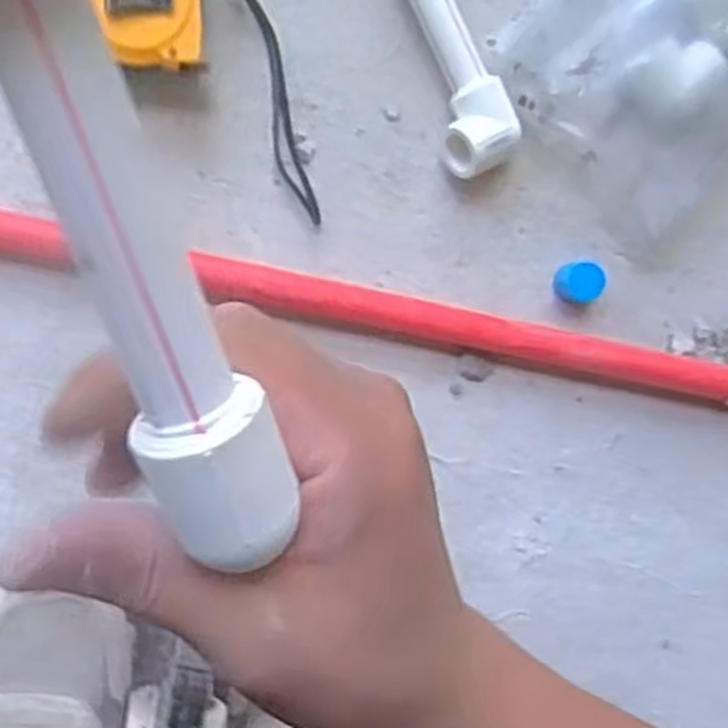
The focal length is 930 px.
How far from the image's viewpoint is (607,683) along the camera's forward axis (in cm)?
56.5

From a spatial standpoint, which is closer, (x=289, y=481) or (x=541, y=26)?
(x=289, y=481)

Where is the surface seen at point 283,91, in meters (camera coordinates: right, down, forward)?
(-0.045, -0.150, 0.514)

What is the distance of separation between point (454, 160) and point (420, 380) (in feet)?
0.408

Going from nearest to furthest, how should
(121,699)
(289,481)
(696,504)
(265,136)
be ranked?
(289,481) < (121,699) < (265,136) < (696,504)

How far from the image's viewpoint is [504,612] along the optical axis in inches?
21.66

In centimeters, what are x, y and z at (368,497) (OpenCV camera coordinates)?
(0.1, 3.1, 21.3)

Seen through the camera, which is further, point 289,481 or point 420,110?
point 420,110

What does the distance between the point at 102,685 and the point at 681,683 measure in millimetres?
346

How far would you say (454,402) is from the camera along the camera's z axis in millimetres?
542

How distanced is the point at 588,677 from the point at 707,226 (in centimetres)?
27.4

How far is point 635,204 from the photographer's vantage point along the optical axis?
0.546 m

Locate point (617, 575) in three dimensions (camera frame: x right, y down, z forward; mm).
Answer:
(150, 127, 565)

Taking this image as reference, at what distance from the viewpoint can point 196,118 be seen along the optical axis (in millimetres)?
502

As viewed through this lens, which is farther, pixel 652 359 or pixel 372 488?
pixel 652 359

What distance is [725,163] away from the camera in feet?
1.780

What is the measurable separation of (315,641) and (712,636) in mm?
440

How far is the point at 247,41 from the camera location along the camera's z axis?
507 millimetres

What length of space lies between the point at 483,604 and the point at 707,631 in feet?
0.468

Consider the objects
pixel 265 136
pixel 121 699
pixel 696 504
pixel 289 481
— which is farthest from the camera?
pixel 696 504

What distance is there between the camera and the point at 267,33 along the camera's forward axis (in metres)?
0.509

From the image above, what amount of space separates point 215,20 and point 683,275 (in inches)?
11.93

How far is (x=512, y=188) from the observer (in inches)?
21.21
